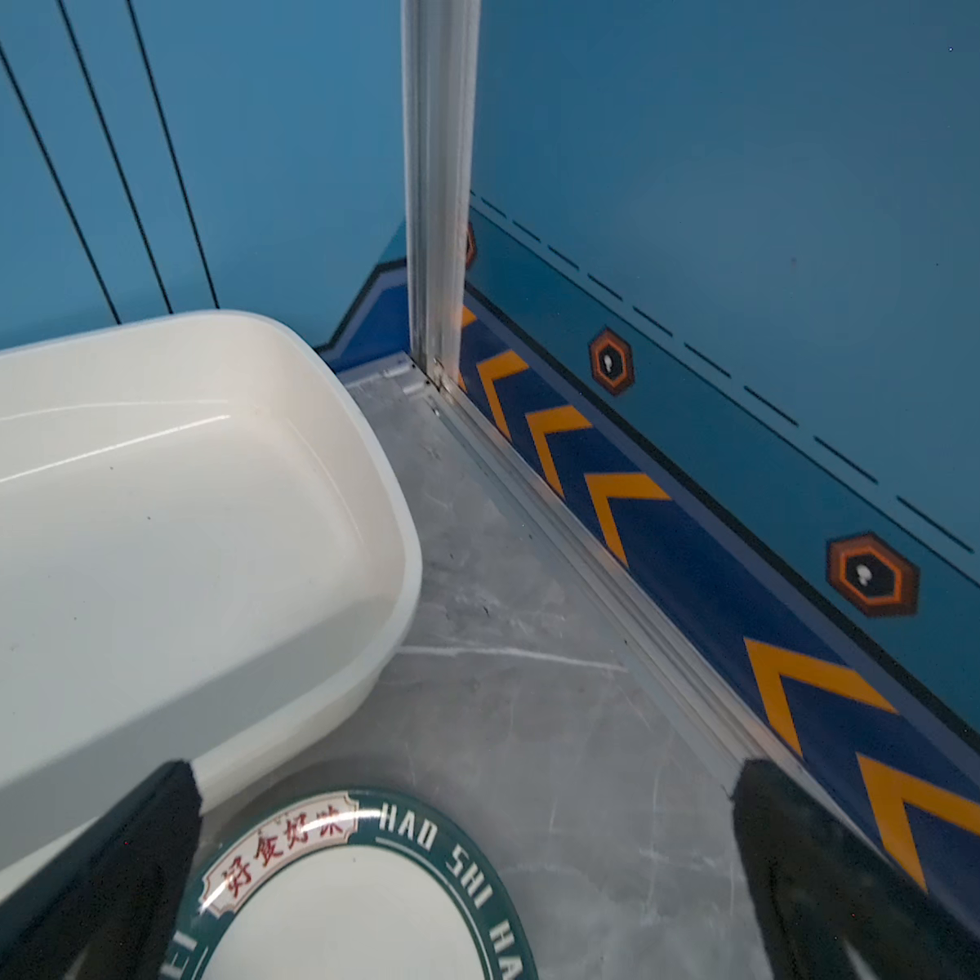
Measured against the claw, the lettered plate seen at (354, 916) lies left.
According to the wrist camera, the lettered plate seen at (354, 916) sits relative to the claw's center line at 21.1 centimeters down.
The remaining forward travel before the fingers are even with the lettered plate seen at (354, 916) is 8.7 centimeters.
